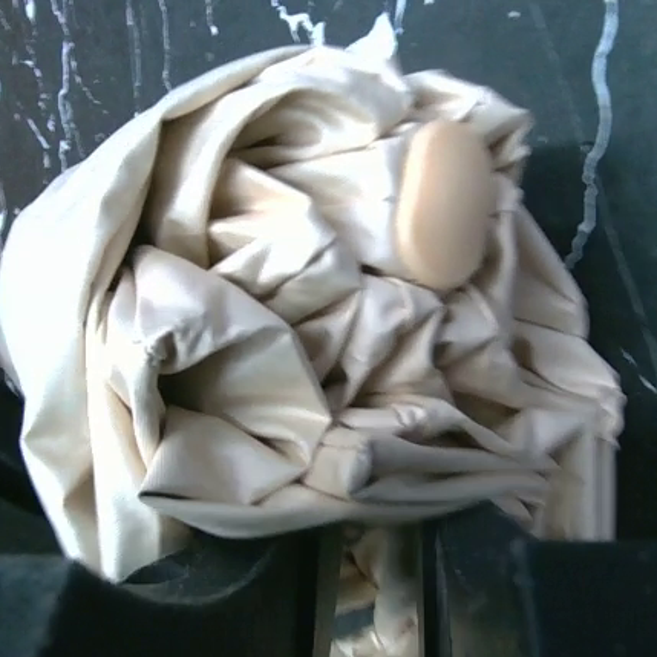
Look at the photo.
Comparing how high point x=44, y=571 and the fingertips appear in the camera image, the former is lower.
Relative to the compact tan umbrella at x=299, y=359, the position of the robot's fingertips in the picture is lower.
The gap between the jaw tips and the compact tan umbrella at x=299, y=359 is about 6.4 centimeters.
